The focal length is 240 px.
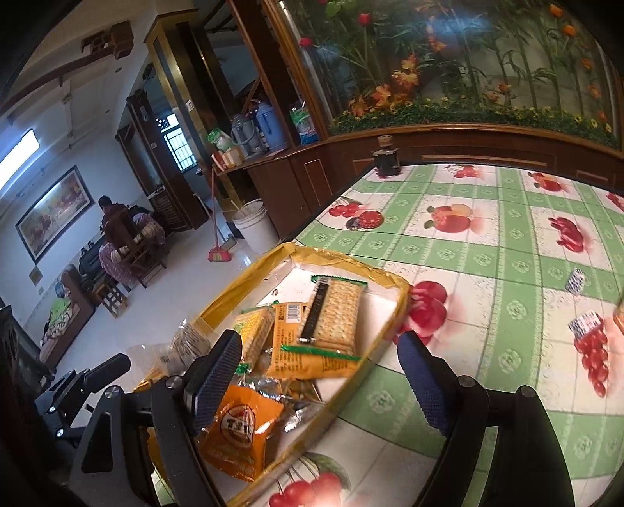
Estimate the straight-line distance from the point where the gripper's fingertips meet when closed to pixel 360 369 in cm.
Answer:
6.3

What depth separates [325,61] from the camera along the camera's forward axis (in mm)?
968

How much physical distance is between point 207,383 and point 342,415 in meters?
0.14

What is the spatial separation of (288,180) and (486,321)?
143.8 centimetres

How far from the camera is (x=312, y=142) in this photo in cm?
132.4

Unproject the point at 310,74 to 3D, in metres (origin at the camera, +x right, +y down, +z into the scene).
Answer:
(-0.047, -1.116, 1.049)

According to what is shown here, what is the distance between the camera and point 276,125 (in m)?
1.35

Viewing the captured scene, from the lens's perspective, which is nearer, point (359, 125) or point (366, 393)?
point (366, 393)

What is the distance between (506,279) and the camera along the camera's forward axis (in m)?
0.21

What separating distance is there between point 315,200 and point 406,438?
4.862ft

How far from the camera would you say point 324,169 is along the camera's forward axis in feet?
4.57

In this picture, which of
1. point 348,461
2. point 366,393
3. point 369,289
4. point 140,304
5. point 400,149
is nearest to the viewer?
point 348,461

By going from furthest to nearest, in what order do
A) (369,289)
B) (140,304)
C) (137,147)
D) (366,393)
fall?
(137,147)
(140,304)
(369,289)
(366,393)

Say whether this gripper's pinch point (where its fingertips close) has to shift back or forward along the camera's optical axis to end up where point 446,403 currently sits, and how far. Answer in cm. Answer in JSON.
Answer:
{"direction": "back", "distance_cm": 6.6}

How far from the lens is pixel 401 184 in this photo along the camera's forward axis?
0.46 meters

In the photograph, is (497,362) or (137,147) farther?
(137,147)

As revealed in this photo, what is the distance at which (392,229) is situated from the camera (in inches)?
13.63

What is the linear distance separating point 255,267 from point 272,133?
4.686 feet

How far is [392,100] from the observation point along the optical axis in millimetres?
951

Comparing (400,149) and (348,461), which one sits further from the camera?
(400,149)

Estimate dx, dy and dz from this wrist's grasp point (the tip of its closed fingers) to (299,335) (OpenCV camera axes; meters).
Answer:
(-0.016, 0.016, 0.055)

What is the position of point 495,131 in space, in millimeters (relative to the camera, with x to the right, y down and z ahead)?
(790, -611, 717)

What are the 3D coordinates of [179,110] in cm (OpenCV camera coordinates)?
(-126.1, -143.5, 155.5)

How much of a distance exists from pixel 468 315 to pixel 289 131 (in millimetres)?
1505

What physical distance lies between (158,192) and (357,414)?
4.44m

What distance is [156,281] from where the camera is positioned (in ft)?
8.12

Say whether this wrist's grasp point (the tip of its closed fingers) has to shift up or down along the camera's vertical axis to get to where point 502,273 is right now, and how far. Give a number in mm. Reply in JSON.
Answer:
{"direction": "up", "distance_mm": 30}
